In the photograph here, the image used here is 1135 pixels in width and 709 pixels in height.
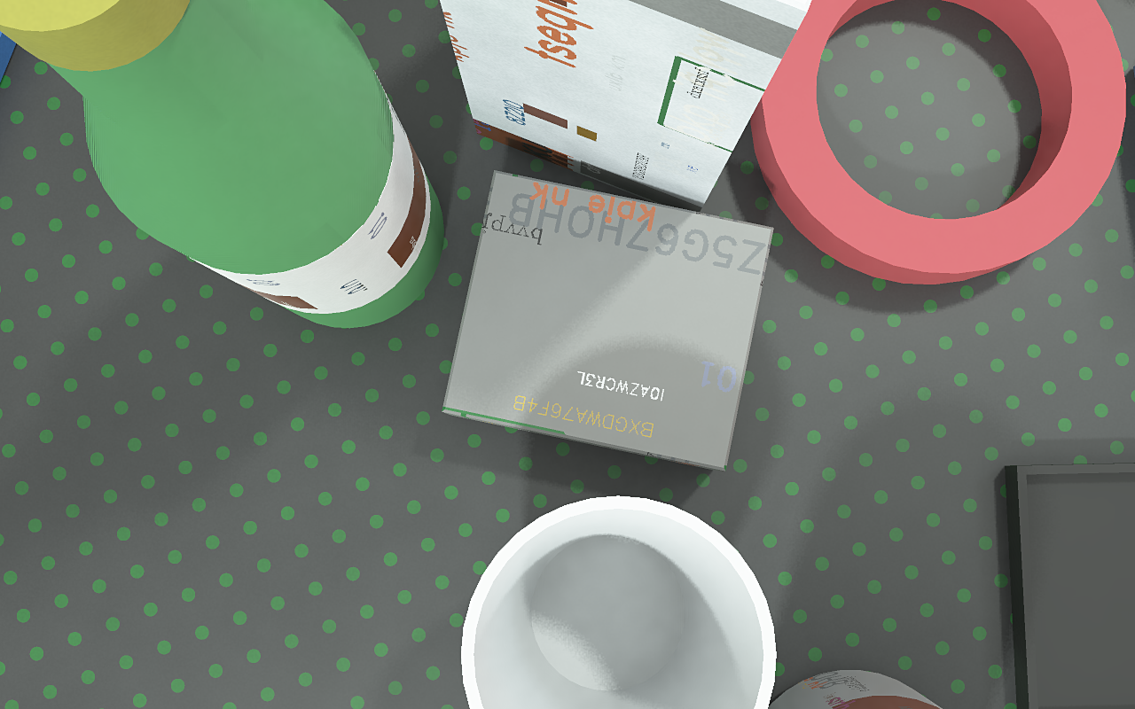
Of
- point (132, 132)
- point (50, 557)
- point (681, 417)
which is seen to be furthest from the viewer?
point (50, 557)

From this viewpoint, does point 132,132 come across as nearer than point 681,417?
Yes

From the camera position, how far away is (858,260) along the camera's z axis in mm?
381

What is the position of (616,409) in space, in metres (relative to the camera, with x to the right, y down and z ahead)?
(0.014, 0.016, 0.360)

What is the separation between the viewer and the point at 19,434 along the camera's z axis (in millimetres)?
391

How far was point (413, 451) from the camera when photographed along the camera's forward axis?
39.0 cm

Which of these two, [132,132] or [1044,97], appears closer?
[132,132]

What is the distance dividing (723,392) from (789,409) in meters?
0.039

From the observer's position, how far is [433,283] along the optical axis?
0.394m

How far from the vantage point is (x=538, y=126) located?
35.8 cm

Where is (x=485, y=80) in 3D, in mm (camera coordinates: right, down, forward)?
(-22, -72, 332)

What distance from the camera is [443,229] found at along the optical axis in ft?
1.294

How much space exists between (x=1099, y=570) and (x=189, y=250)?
0.284 meters

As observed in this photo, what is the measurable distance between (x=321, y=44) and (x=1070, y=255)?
258mm

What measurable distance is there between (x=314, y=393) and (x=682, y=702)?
145 mm

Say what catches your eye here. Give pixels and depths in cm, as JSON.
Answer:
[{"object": "box", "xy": [608, 321], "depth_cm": 36.2}]

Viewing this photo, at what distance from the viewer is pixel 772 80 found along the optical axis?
14.77 inches

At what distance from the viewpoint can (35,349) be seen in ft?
1.289
